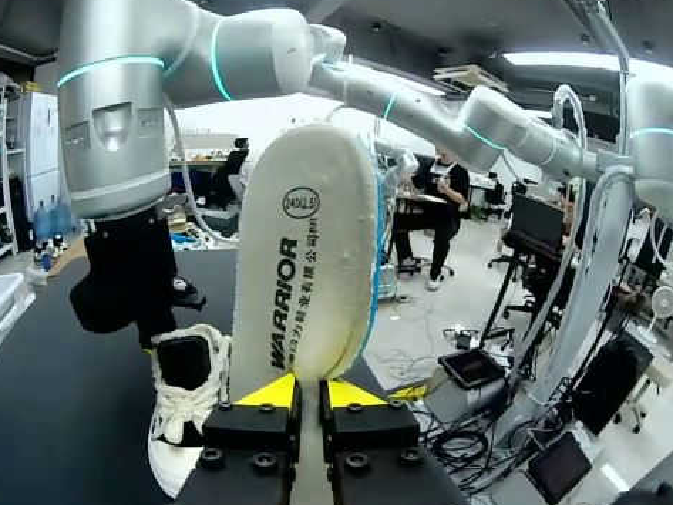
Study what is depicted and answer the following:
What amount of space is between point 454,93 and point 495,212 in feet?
8.654

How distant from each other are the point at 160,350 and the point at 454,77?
18.137ft

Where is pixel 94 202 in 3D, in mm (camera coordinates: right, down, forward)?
(-177, -40, 167)

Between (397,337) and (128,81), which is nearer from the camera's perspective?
(128,81)

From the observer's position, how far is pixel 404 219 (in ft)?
8.228

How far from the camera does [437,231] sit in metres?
2.496

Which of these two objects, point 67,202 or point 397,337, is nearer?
point 397,337

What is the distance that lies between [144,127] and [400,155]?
1778 mm

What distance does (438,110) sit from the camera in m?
0.580

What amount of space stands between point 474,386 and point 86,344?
1.167 m

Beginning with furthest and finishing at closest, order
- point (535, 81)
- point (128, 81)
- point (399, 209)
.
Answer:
point (535, 81) → point (399, 209) → point (128, 81)

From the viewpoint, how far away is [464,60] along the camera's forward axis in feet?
13.107

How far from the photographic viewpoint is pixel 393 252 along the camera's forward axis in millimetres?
2758

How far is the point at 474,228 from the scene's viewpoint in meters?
5.128

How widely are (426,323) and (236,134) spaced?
3839 mm

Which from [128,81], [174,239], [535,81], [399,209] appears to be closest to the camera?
[128,81]

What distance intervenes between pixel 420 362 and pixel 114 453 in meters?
1.656

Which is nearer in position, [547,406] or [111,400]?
[111,400]

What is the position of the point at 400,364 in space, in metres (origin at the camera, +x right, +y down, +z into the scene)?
(0.369, 0.628, 1.589)

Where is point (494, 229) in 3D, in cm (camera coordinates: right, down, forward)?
(300.3, -45.9, 515.3)

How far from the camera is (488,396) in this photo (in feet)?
3.202

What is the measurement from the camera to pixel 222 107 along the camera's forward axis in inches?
159.00

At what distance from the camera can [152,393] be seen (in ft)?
1.034
